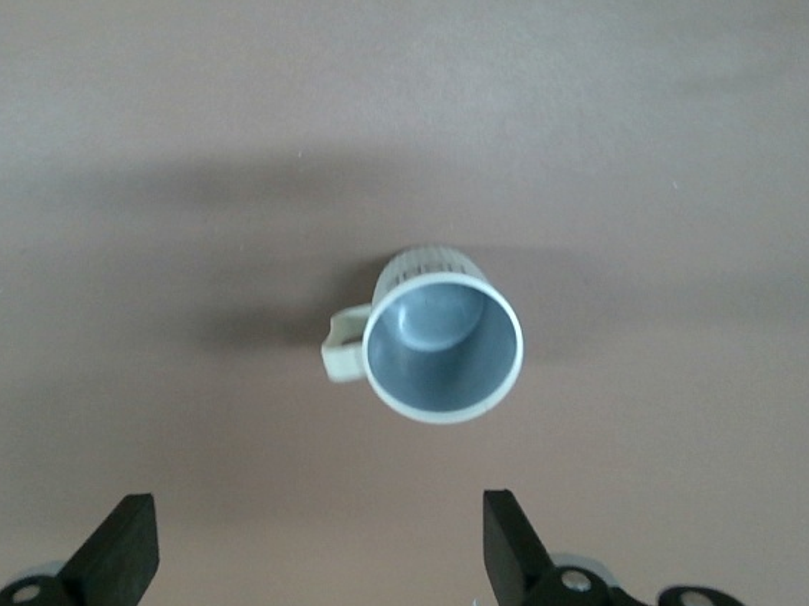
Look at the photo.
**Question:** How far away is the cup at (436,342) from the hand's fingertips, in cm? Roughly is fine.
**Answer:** 23

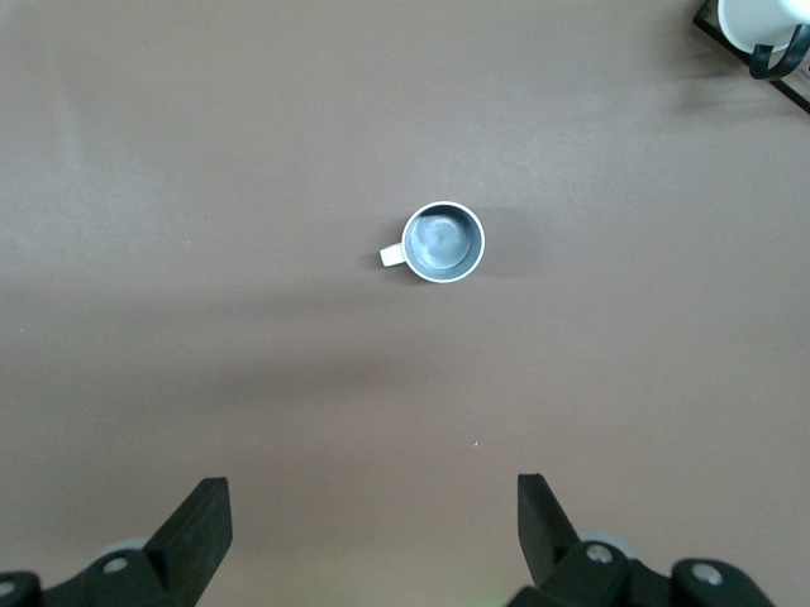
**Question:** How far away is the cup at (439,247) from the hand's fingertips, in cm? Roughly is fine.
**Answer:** 44

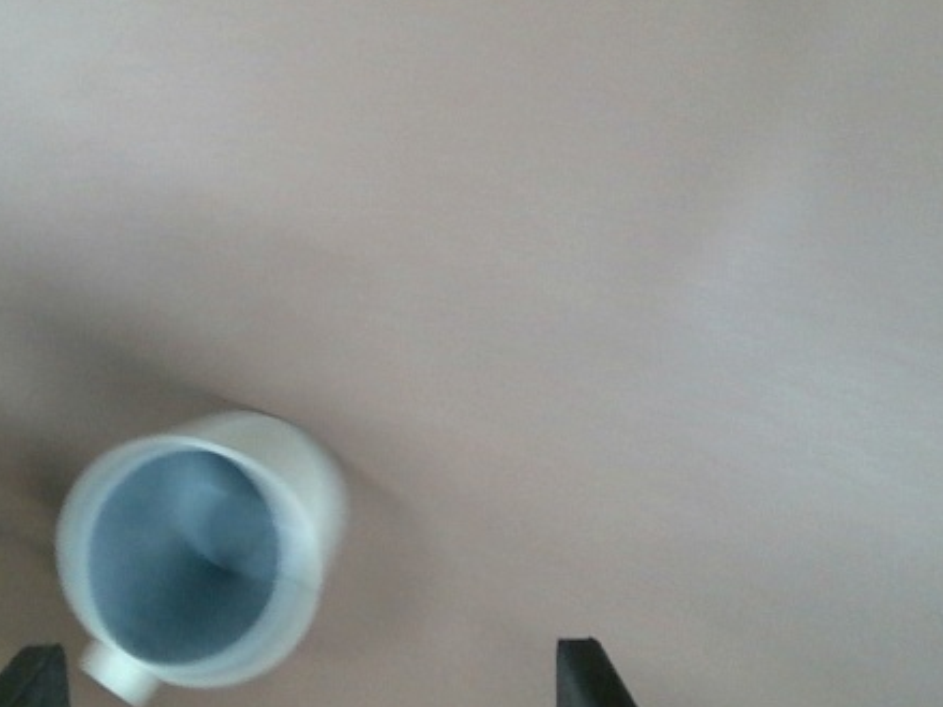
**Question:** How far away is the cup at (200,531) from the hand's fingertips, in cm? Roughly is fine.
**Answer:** 20

